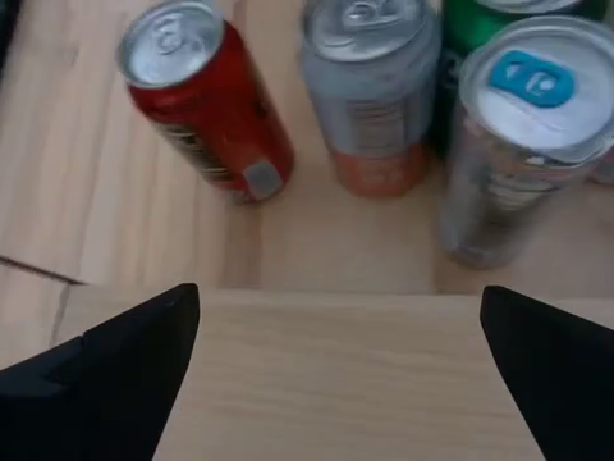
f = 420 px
Suppose the silver can located at (375, 88) stays put and the red can located at (206, 95) is blown away from it. Would the red can located at (206, 95) drift to the right in the photo?
Answer:
No.
Should an alarm that triggers when the blue-tabbed can located at (535, 122) is right of the gripper in the camera view stay silent?
Answer:
No.
If the red can located at (206, 95) were in the middle of the frame, which direction, right or left, would the camera turn to put the blue-tabbed can located at (535, 122) there instead?
Answer:
Right.
